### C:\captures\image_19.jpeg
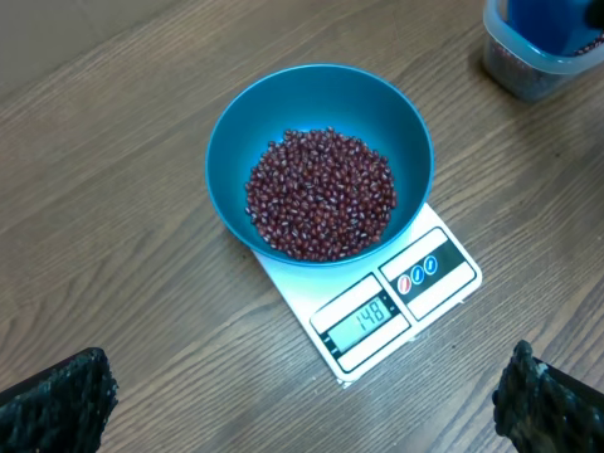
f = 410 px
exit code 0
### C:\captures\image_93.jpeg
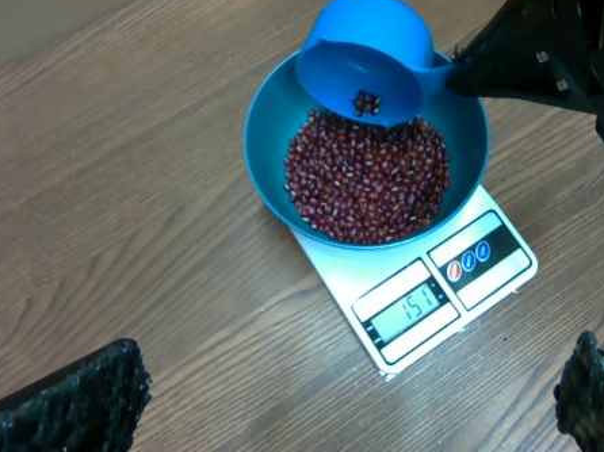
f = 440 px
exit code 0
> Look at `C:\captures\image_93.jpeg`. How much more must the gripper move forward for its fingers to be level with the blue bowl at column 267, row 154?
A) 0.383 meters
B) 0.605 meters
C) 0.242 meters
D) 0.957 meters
C
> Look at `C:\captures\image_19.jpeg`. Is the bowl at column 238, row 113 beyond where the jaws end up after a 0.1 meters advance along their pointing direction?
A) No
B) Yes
B
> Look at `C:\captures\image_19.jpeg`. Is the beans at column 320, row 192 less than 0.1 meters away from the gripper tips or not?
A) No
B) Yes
A
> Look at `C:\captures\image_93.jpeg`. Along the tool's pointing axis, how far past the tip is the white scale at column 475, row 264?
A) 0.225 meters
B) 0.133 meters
A
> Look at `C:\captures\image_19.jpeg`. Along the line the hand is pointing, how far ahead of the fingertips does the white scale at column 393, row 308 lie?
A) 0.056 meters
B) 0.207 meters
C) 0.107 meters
B
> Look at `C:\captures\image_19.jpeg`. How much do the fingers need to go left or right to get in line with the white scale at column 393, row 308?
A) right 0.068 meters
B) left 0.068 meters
A
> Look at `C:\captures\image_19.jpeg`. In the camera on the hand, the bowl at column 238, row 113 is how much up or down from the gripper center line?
up 0.010 meters
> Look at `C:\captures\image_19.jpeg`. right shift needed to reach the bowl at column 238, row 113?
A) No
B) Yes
A
